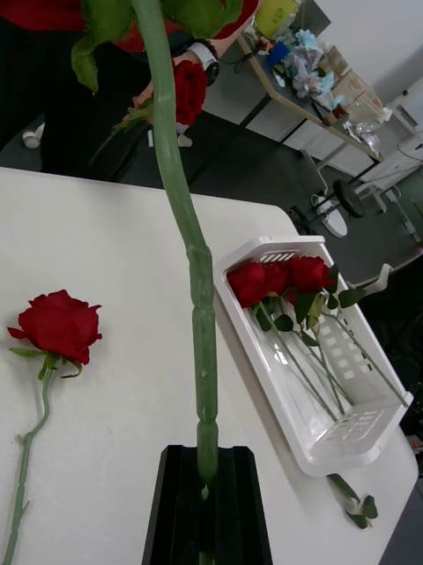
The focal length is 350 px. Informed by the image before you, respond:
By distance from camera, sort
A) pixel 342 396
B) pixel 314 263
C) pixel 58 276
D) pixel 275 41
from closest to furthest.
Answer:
1. pixel 58 276
2. pixel 314 263
3. pixel 342 396
4. pixel 275 41

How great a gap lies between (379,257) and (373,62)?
6.437ft

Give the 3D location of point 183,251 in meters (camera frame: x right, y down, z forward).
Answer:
(-0.046, -0.057, 0.619)

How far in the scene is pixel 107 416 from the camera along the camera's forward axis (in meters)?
0.394

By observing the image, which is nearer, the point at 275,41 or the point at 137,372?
the point at 137,372

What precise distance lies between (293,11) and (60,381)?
2.306 meters

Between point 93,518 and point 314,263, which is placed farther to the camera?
point 314,263

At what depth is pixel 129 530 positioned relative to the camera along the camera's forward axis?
352 millimetres

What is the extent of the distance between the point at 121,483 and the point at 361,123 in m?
2.863

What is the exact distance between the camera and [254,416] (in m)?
0.539

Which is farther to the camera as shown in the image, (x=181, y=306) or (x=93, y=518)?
(x=181, y=306)

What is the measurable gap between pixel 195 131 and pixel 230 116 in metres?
0.566

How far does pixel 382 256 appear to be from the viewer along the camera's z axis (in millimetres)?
3978

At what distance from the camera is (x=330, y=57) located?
2.414 metres

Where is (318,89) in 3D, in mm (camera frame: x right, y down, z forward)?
(621, -1099, 1947)

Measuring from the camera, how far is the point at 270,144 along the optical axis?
3.342 meters

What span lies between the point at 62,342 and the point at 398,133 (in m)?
4.062

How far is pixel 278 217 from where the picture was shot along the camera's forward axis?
93.5 centimetres

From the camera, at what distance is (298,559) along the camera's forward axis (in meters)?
0.466

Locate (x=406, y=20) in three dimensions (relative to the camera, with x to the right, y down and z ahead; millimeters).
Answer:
(1450, -1927, 2516)

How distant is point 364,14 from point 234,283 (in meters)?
2.720

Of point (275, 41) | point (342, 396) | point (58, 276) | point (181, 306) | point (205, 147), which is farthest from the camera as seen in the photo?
point (205, 147)

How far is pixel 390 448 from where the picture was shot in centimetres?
75.2
